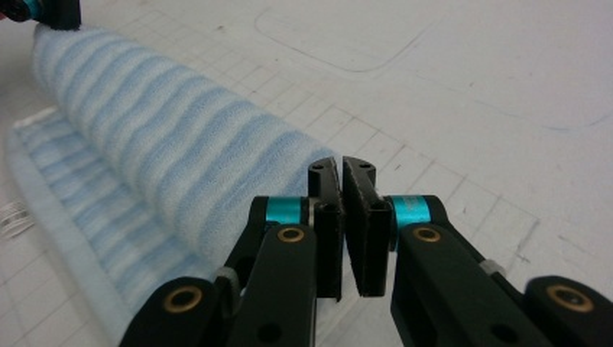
Question: Estimate the distance from the camera to the point at (496, 193).
Answer: 166 mm

Question: Estimate the distance from the camera to the point at (198, 198).
Answer: 159 mm

Question: Estimate the distance from the camera to the point at (343, 23).
Answer: 275 mm

Question: Estimate the distance from the camera to the point at (119, 177).
Answer: 199 mm

Question: Estimate the distance from the camera to the point at (512, 67).
Answer: 218 mm

Question: Estimate the distance from the camera to the point at (529, 52).
Answer: 223 mm

